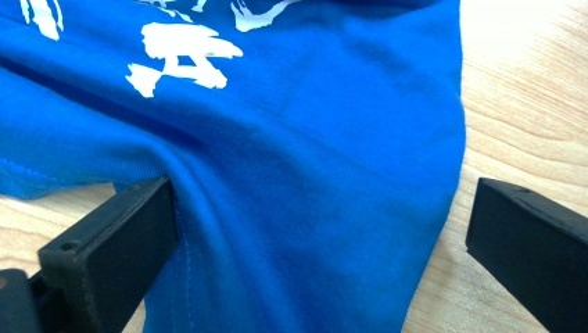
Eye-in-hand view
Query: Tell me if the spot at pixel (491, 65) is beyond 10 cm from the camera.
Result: Yes
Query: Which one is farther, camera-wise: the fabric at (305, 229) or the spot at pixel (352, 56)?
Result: From the camera's viewpoint, the farther of the fabric at (305, 229) and the spot at pixel (352, 56) is the spot at pixel (352, 56).
